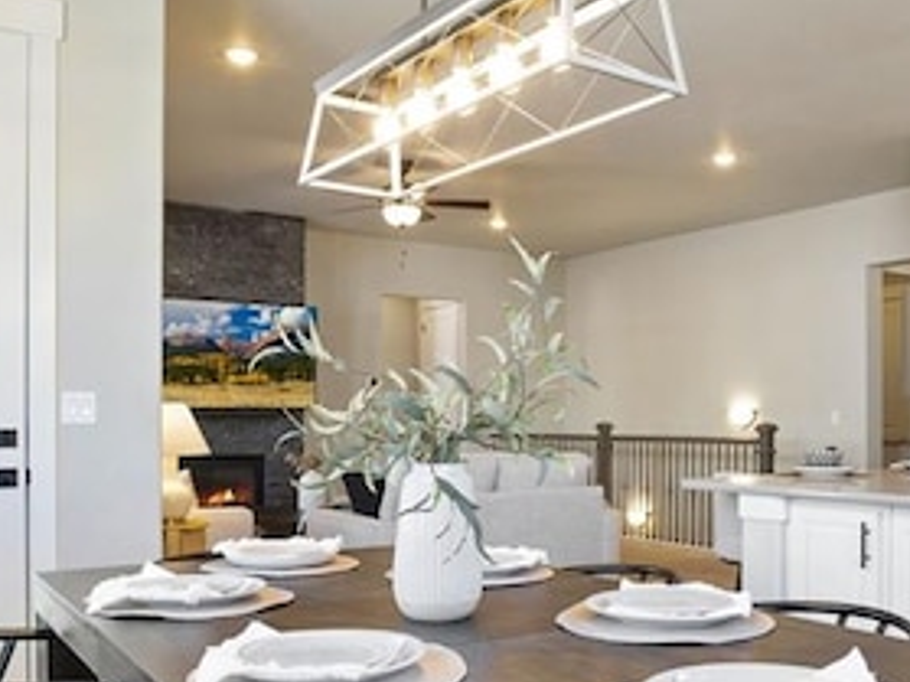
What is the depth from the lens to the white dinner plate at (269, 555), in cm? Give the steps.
Edge pixels: (212, 552), (341, 547)
Real size parallel to the image plane ≈ 28.9 cm
Apparent size = √((341 - 212)² + (552 - 547)²) = 129 px
Focal length ≈ 990 px
Depth = focal length × real size / apparent size = 990 × 28.9 / 129 = 221.8 cm
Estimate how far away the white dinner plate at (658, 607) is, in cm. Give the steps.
Edge pixels: (585, 604), (752, 604)
Real size parallel to the image plane ≈ 28.3 cm
Apparent size = 752 - 585 = 167 px
Depth = focal length × real size / apparent size = 990 × 28.3 / 167 = 167.8 cm
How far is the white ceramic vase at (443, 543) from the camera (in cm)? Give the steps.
Edge pixels: (445, 463), (433, 623)
Real size parallel to the image plane ≈ 27.1 cm
Apparent size = √((445 - 433)² + (623 - 463)²) = 160 px
Depth = focal length × real size / apparent size = 990 × 27.1 / 160 = 167.7 cm
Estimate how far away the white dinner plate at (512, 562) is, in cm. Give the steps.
Edge pixels: (483, 565), (549, 564)
Real size parallel to the image plane ≈ 14.5 cm
Apparent size = √((549 - 483)² + (565 - 564)²) = 66 px
Depth = focal length × real size / apparent size = 990 × 14.5 / 66 = 217.5 cm
